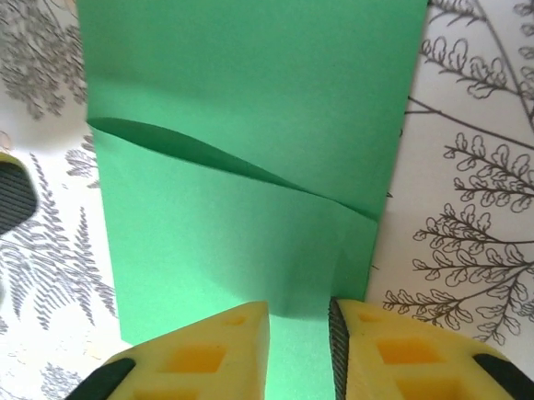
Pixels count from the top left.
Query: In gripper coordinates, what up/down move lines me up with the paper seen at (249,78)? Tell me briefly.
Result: You'd move 0.057 meters up.
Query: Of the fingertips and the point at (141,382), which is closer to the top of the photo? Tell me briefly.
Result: The fingertips are nearer the top of the photo than the point at (141,382).
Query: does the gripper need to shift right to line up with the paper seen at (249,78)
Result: No
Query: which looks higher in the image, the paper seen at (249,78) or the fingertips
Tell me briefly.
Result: The paper seen at (249,78) is higher in the image.
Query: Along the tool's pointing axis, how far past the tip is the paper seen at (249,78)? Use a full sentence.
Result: The axial distance from the jaws to the paper seen at (249,78) is 0.019 meters.
